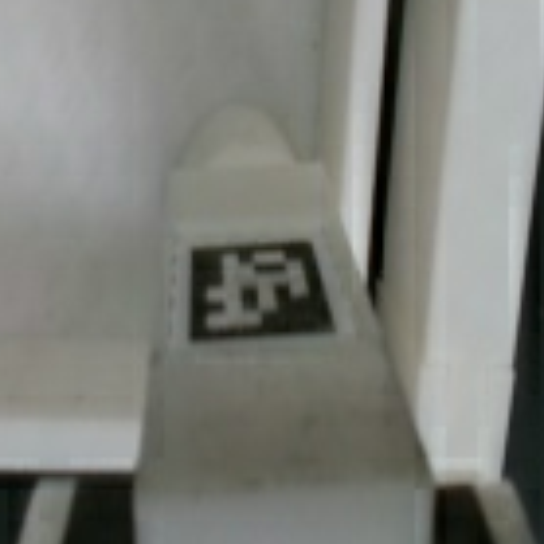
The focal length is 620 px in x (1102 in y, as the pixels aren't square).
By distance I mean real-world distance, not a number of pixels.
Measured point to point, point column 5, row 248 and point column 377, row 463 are 11 cm apart.
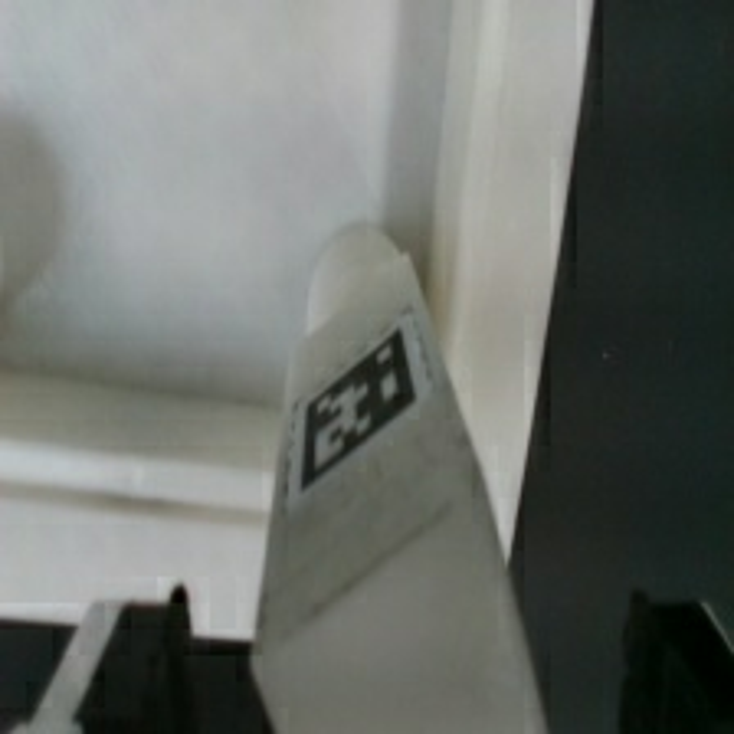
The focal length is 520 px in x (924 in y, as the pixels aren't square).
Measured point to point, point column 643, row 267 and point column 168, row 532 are 15 cm apart.
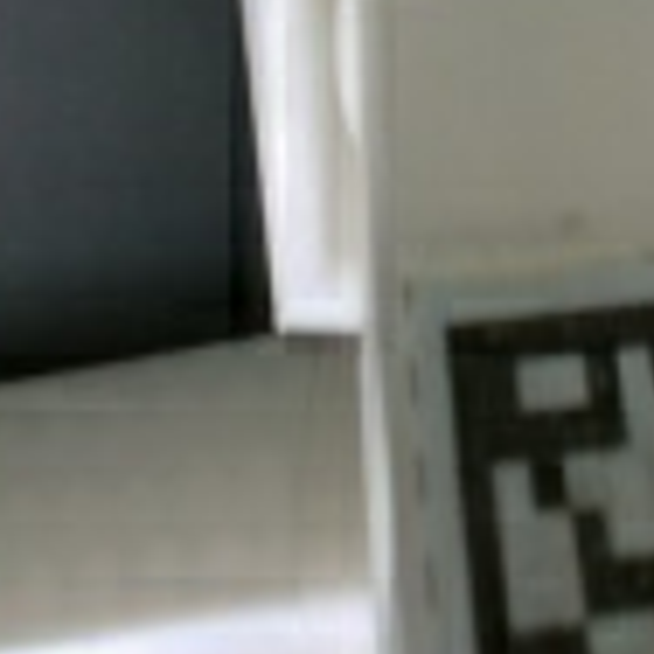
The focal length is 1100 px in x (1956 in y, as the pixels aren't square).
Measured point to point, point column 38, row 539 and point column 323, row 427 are 4 cm apart.
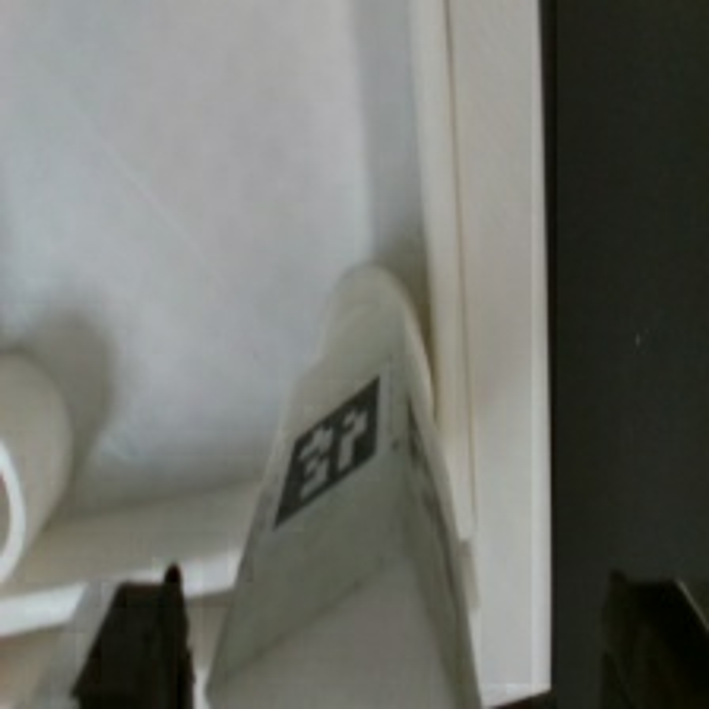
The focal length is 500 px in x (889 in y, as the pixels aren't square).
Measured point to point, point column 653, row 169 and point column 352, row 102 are 9 cm apart.
